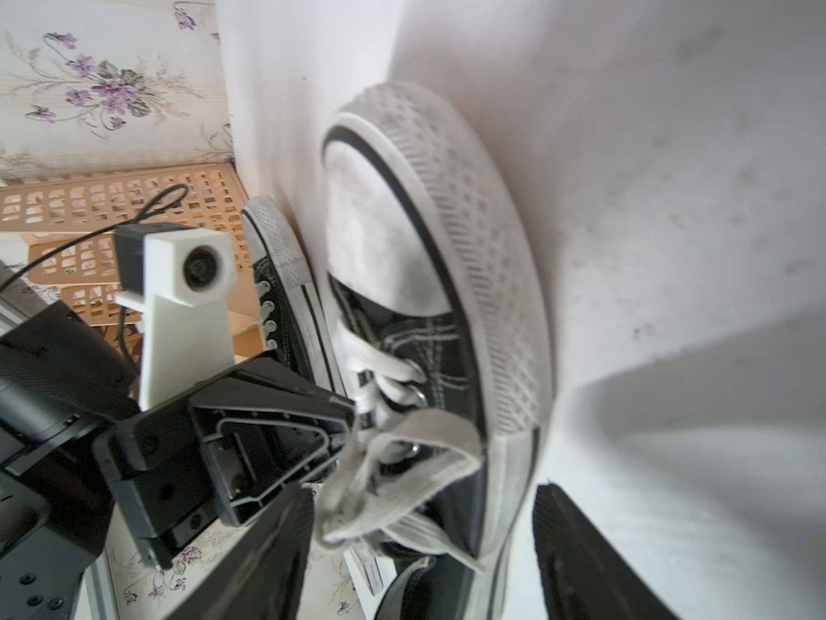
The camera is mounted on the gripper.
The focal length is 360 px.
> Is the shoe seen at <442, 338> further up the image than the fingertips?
yes
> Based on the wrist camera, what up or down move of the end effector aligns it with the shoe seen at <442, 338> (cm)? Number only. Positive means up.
3.4
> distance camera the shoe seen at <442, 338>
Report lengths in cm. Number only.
10.0
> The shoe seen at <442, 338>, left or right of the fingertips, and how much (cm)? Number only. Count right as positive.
0.7
